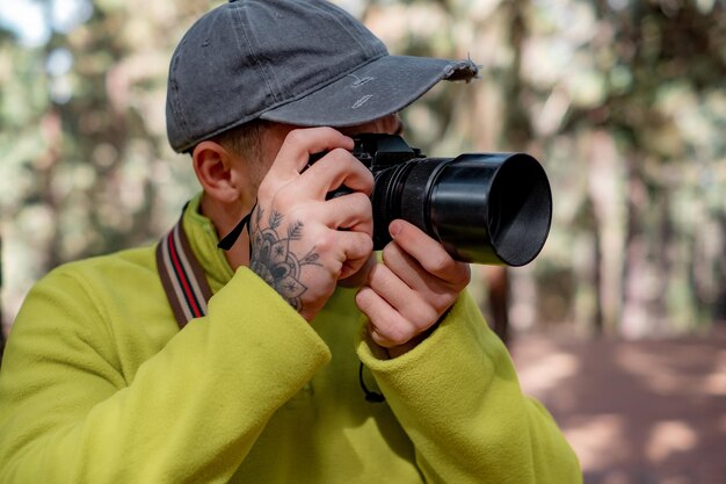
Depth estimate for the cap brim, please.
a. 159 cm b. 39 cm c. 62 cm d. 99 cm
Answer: d.
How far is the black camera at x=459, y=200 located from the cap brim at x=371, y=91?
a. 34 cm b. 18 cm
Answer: b.
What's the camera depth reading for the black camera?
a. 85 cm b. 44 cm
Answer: a.
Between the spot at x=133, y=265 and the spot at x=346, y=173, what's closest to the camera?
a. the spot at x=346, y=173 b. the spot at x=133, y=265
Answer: a.
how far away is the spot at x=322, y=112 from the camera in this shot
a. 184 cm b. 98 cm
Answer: b.
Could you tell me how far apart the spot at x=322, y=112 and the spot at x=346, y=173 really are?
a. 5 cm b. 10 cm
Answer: b.
